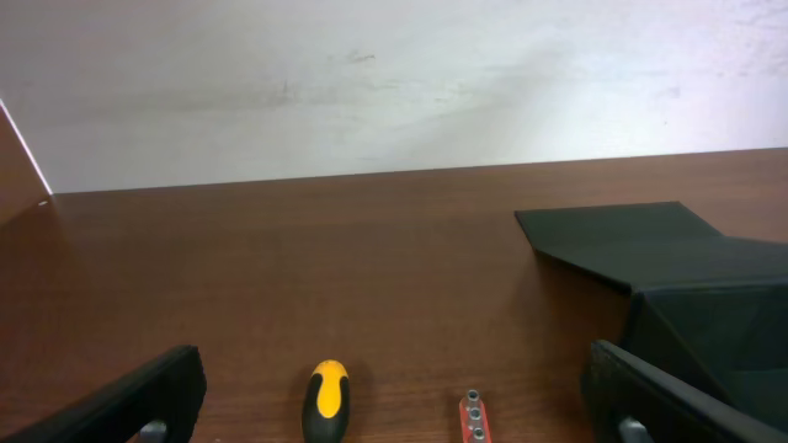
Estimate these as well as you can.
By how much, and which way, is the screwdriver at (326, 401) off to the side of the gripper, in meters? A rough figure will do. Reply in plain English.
The lateral move that lines the hand up with the screwdriver at (326, 401) is 0.04 m left.
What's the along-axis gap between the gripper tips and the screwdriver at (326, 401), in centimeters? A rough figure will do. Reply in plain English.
Along where the gripper points, the separation between its tips and the screwdriver at (326, 401) is 10 cm.
